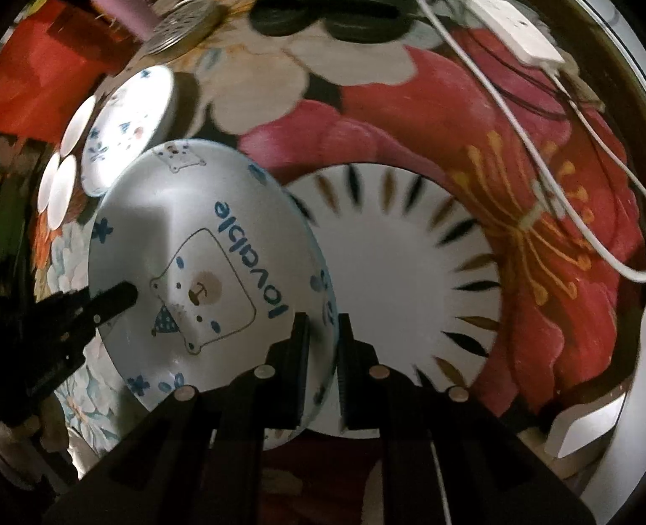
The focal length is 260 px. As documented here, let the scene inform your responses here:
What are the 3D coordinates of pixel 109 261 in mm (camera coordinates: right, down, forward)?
(-148, 0, 134)

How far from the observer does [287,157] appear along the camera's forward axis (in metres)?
0.209

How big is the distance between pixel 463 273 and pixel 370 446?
16.7 cm

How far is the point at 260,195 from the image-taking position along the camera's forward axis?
11.9 cm

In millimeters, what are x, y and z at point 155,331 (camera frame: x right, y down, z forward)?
(-119, 50, 152)

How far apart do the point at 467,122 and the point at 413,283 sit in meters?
0.156

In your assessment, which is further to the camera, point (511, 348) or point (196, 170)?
point (511, 348)

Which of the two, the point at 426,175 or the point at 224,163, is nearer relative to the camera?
the point at 224,163

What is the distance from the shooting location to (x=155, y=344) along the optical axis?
151 millimetres

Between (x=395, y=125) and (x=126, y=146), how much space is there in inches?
12.85

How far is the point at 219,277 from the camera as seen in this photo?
0.457 ft

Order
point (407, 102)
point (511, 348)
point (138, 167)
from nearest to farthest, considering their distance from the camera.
point (138, 167) < point (511, 348) < point (407, 102)

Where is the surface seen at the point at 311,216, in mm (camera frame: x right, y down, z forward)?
(-8, -34, 189)

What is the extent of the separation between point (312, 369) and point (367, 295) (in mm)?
91

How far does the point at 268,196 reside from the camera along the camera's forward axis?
117 millimetres

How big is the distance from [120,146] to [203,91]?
0.466ft

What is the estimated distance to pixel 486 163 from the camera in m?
0.179

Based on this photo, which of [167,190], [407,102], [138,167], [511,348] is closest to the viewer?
[138,167]

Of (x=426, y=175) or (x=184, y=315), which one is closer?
(x=184, y=315)

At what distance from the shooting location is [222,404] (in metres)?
0.066

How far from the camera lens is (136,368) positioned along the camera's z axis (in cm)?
14.3

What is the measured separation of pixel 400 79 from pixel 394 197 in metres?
0.132

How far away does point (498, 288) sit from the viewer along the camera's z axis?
0.149 m
